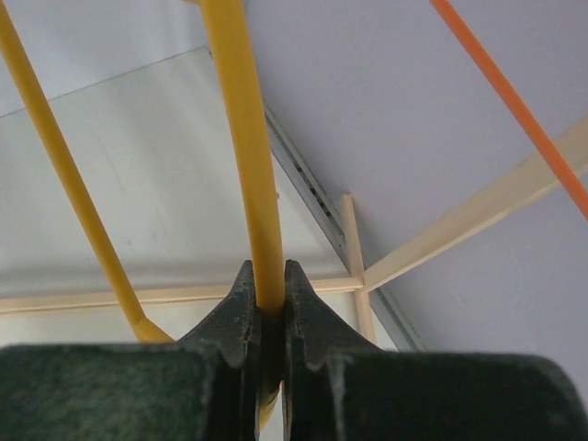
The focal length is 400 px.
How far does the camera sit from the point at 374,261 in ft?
1.937

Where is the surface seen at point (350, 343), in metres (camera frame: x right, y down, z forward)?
(0.011, 0.024, 0.079)

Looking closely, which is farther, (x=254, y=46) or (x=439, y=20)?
(x=254, y=46)

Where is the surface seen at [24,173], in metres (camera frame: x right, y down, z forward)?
(-0.376, -0.066, 0.532)

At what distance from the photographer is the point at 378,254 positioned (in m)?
0.576

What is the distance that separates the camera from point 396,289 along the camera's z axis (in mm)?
587

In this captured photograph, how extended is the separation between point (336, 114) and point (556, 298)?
0.319 m

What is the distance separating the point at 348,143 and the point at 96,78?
0.398 meters

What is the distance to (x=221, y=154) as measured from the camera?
0.598 metres

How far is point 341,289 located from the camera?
0.534m

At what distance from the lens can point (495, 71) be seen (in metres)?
0.297

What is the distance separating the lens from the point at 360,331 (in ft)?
1.762

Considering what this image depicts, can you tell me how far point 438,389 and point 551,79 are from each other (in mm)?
316

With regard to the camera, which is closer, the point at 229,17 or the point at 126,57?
the point at 229,17

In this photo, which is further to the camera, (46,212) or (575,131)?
(46,212)

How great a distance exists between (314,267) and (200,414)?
1.756 feet

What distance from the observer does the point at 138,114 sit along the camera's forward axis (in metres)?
0.596
